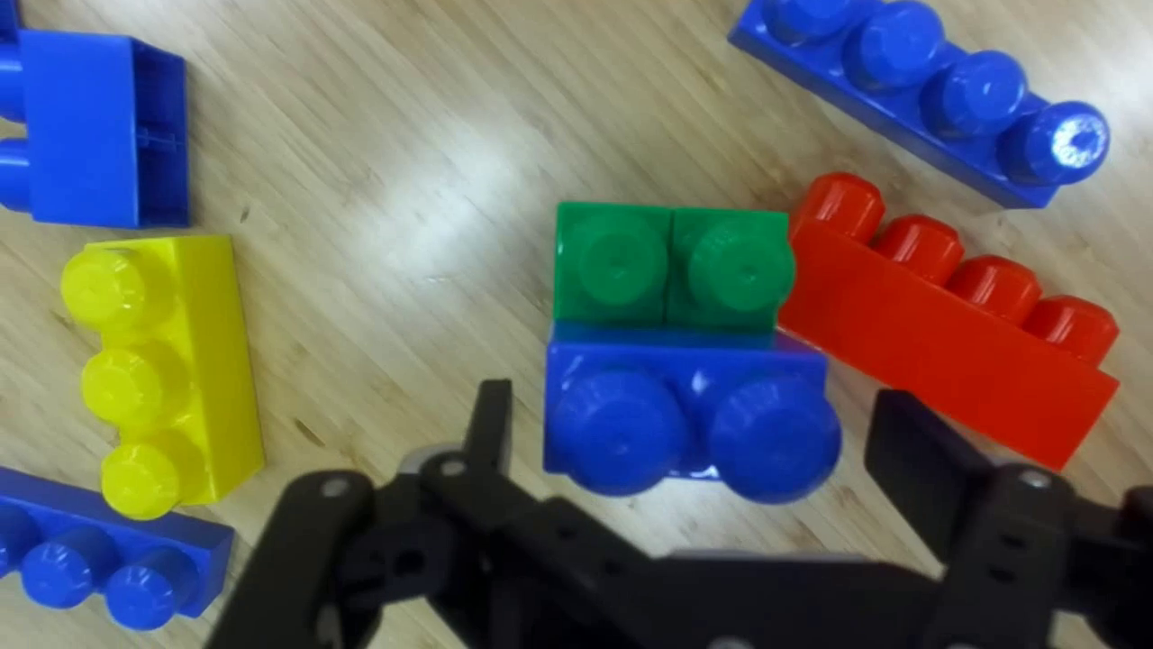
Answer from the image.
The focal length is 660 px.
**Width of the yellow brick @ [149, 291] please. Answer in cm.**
5.8 centimetres.

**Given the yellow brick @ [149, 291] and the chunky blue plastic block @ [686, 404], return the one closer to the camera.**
The chunky blue plastic block.

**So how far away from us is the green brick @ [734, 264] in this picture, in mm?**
167 millimetres.

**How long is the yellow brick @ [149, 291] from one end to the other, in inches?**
3.6 inches.

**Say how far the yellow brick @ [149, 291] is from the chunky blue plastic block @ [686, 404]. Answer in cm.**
18.0 centimetres.

